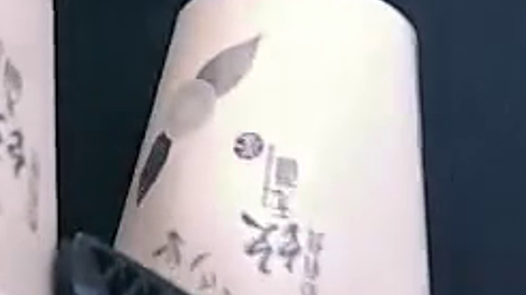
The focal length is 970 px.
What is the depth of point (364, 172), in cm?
17.9
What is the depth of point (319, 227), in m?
0.171
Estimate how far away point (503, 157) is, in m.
0.266
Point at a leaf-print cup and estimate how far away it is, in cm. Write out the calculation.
Pixel: (274, 202)
Edges: (116, 240), (425, 214)
Apparent size = √((425 − 116)² + (240 − 214)²) = 310 px
Real size ≈ 6.0 cm
Depth = focal length × real size ÷ apparent size = 970 × 6.0 ÷ 310 = 18.8 cm
